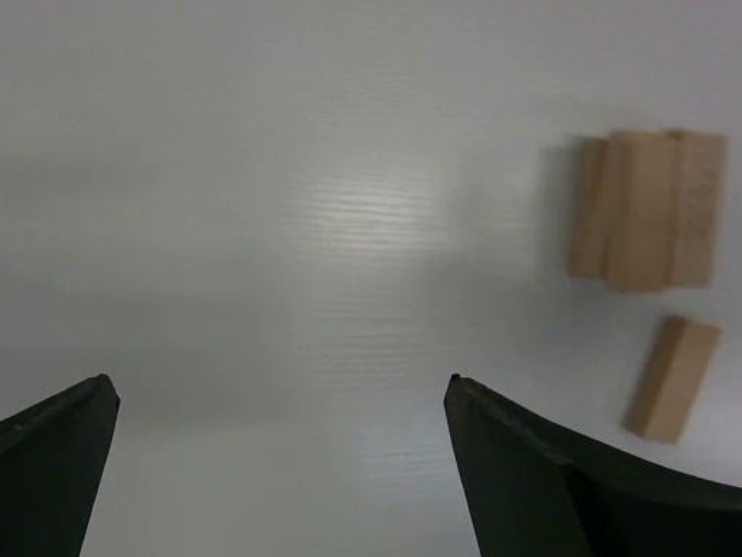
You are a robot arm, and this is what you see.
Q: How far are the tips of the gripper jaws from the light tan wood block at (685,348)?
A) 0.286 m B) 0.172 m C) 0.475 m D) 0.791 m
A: A
